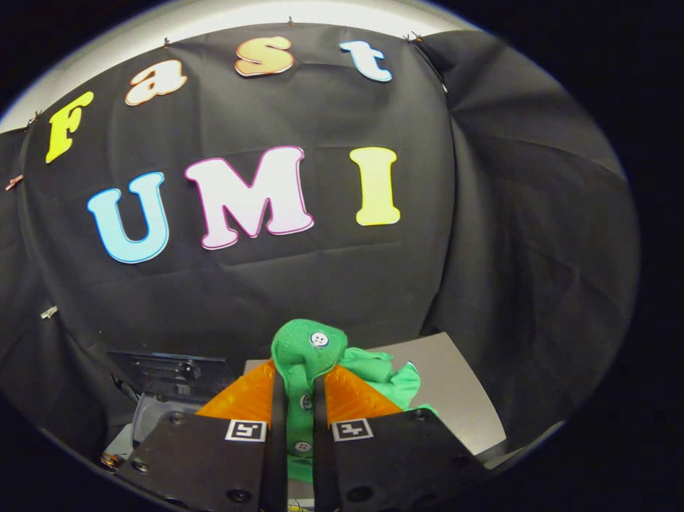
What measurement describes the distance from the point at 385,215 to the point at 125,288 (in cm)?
97.8

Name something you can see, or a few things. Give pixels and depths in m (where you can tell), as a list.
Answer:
- bunched green buttoned cloth garment (310, 351)
- grey counter (458, 399): 0.262 m
- dark open-lidded washing machine (169, 391): 0.375 m

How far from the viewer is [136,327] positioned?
0.63 m

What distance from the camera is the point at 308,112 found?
0.60 metres

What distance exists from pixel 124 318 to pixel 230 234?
2.025ft

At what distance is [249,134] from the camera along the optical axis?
22.47 inches

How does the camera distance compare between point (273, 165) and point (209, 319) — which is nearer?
point (273, 165)

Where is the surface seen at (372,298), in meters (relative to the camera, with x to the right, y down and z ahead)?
(0.121, 0.186, 0.905)

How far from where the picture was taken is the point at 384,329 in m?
1.00

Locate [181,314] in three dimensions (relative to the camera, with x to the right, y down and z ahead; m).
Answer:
(-0.570, 0.244, 0.685)

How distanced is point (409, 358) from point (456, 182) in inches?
27.11

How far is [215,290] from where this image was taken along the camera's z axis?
27.68 inches

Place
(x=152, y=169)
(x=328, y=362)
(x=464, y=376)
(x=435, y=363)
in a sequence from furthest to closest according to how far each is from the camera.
(x=152, y=169)
(x=435, y=363)
(x=464, y=376)
(x=328, y=362)

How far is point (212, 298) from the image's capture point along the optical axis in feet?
2.32

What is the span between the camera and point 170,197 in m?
0.55

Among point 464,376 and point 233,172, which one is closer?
point 464,376

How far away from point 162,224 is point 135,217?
0.11 meters

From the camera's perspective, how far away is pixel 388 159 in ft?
2.34
